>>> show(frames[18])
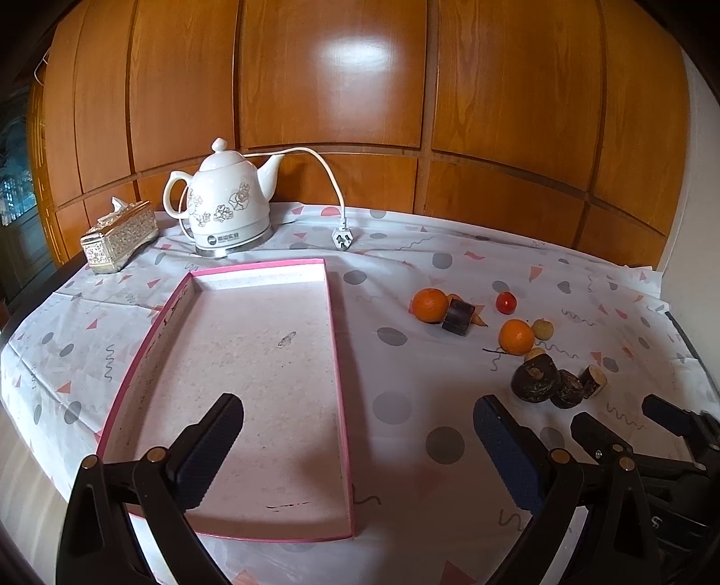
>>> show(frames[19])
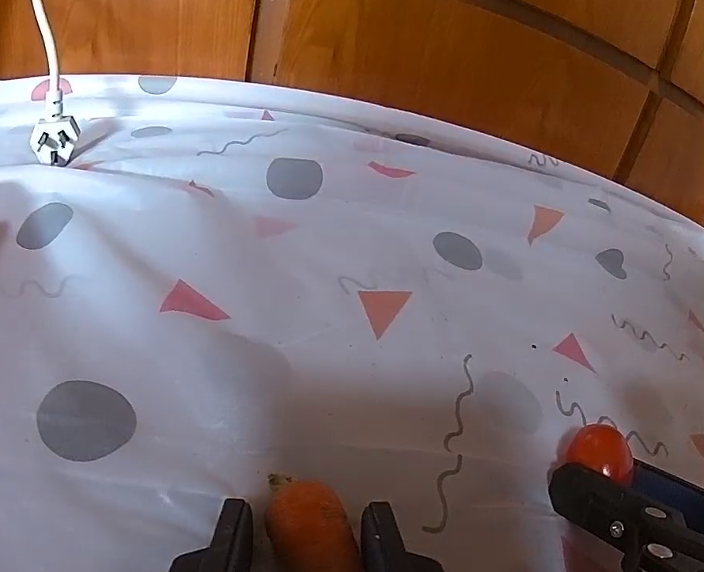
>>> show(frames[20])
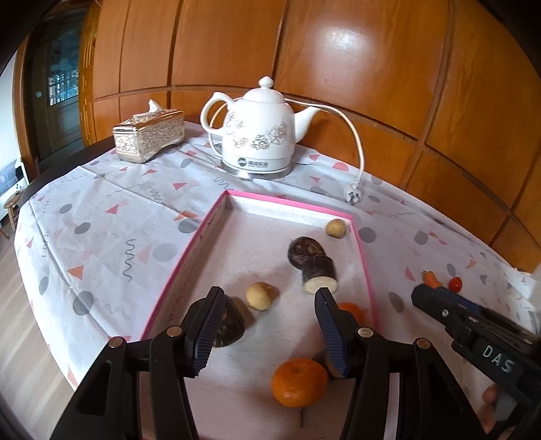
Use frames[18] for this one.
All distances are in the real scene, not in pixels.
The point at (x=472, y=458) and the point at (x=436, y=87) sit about 54.9 cm from each other.
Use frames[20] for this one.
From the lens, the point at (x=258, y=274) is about 21.7 cm away.
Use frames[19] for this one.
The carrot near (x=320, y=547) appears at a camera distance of 9.9 cm.
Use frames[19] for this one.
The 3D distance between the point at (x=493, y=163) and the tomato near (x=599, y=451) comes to 31.7 cm.
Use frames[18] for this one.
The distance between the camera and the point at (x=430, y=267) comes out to 39.0 cm.
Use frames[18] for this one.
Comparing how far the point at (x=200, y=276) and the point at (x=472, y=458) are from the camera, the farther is the point at (x=200, y=276).
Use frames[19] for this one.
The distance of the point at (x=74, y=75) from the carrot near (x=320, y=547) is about 39.0 cm.
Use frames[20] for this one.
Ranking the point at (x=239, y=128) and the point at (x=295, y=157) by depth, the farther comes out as the point at (x=295, y=157).
